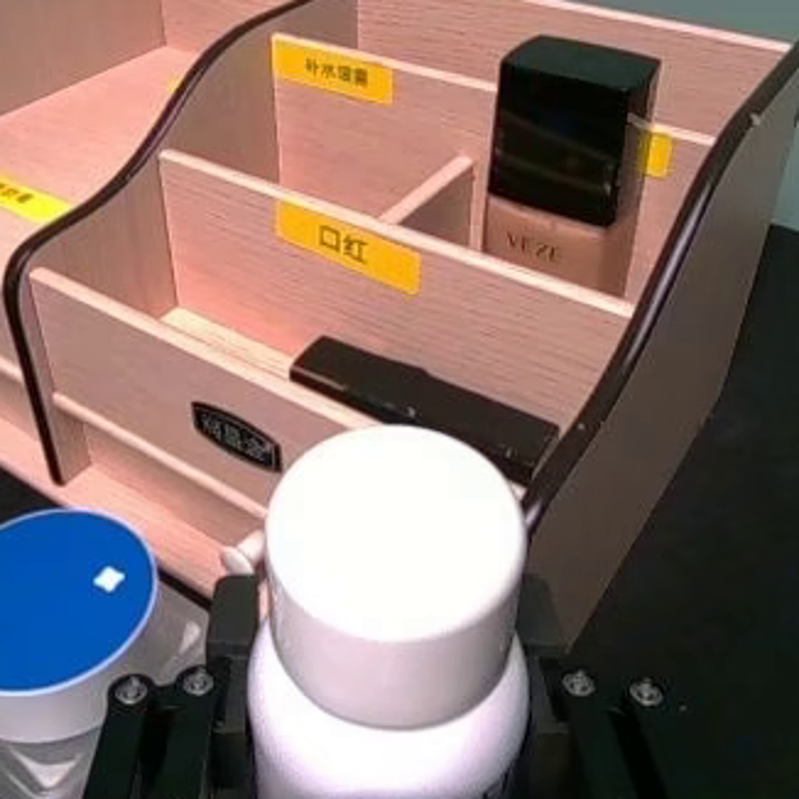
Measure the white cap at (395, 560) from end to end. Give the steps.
Real size ≈ 3.9 cm
Endpoints: (395, 427), (395, 726)
Apparent size = 726 - 427 = 299 px
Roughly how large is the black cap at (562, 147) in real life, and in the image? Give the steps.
Real size ≈ 4.7 cm
Endpoints: (549, 211), (586, 41)
Apparent size = √((586 - 549)² + (211 - 41)²) = 174 px
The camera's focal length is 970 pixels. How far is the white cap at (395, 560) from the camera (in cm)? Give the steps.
Distance from the camera = focal length × real size / apparent size = 970 × 3.9 / 299 = 12.7 cm
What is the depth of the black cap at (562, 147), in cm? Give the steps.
Distance from the camera = focal length × real size / apparent size = 970 × 4.7 / 174 = 26.2 cm
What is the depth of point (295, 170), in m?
0.359
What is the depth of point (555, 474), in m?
0.200
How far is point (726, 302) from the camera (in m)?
0.300
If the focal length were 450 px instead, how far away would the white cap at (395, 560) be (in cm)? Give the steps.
Distance from the camera = focal length × real size / apparent size = 450 × 3.9 / 299 = 5.9 cm
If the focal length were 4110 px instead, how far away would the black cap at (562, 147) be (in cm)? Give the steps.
Distance from the camera = focal length × real size / apparent size = 4110 × 4.7 / 174 = 111.0 cm
